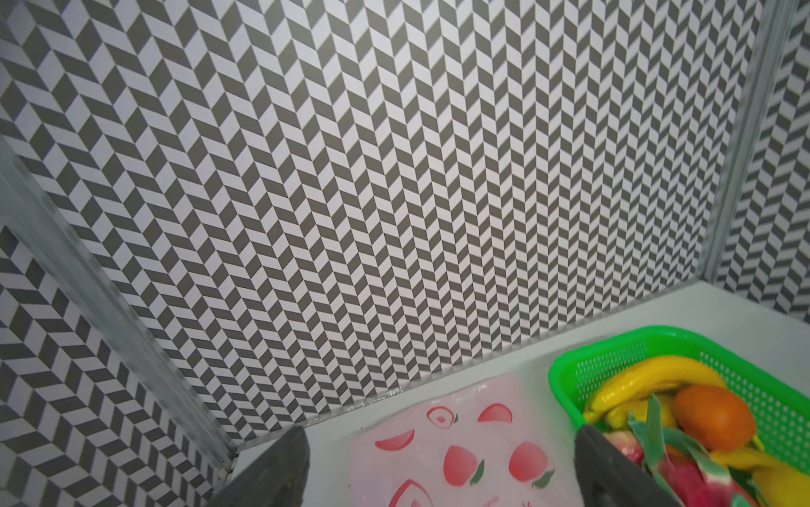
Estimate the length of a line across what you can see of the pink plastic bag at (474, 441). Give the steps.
Real size ≈ 33.1 cm
Opposite edges: (352, 441), (543, 441)
Apparent size = 543 − 352 = 191 px
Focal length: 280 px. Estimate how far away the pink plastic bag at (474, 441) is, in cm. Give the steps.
Distance = focal length × real size ÷ apparent size = 280 × 33.1 ÷ 191 = 48.5 cm
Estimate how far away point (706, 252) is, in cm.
71.0
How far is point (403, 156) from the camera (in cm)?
46.8
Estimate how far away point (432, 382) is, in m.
0.611
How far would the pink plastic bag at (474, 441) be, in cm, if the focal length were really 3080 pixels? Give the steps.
Distance = focal length × real size ÷ apparent size = 3080 × 33.1 ÷ 191 = 533.8 cm
